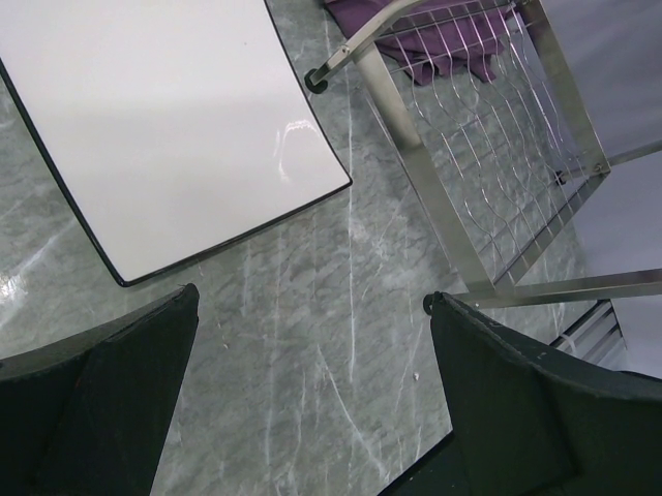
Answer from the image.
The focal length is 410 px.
[request] For this image, determine the depth of point x=336, y=248. Tell me briefly.
[reply] About 38.1 cm.
[request] In this picture, how far from the camera is point x=149, y=433? Answer in a sentence.
[reply] The depth is 11.1 cm.
[request] If I'm looking through this camera, how far away is point x=354, y=450? Tell me briefly.
[reply] Looks like 35.5 cm.
[request] is point x=240, y=69 nearer to camera compared to point x=23, y=115
Return a boolean.
[reply] false
[request] How far away from the viewer does point x=282, y=141 sit? Tell me briefly.
[reply] 35.4 cm, roughly.
[request] Could you work out the distance between point x=240, y=69 and point x=149, y=433? Tell me briefly.
[reply] approx 31.2 cm
